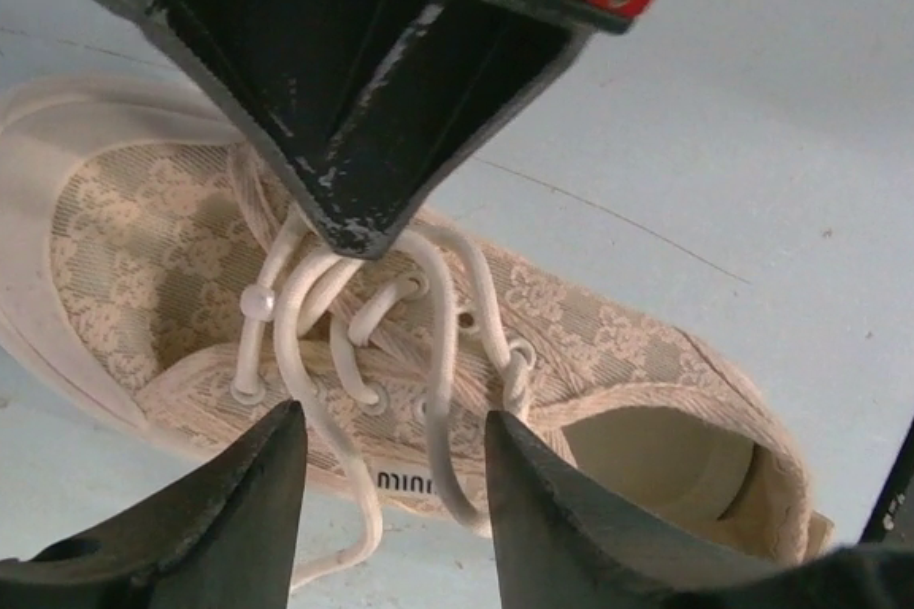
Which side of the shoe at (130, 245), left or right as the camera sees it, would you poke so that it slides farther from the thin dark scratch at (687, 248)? right
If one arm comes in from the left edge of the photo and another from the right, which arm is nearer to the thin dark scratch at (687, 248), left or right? right
